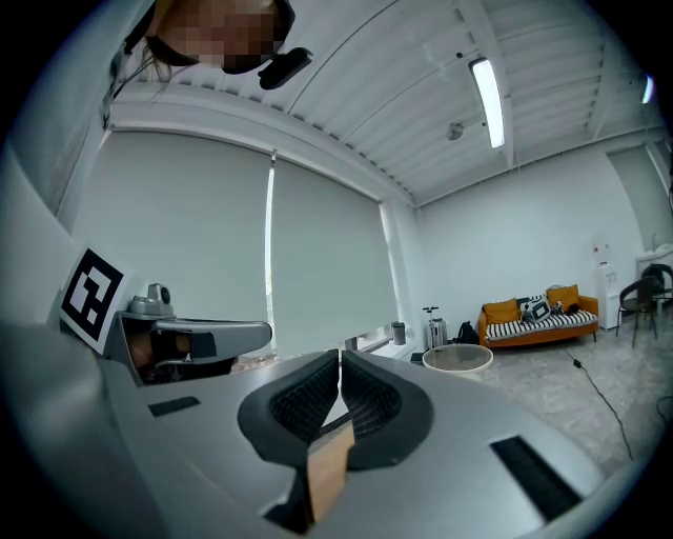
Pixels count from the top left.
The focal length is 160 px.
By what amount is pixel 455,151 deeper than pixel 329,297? 0.24 meters
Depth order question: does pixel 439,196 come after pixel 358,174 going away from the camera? yep
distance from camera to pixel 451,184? 2.47 meters
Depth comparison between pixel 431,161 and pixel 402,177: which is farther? pixel 402,177
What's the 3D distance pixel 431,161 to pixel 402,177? 0.57 meters
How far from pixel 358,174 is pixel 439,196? 1.83 meters
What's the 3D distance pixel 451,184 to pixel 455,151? 0.80 meters
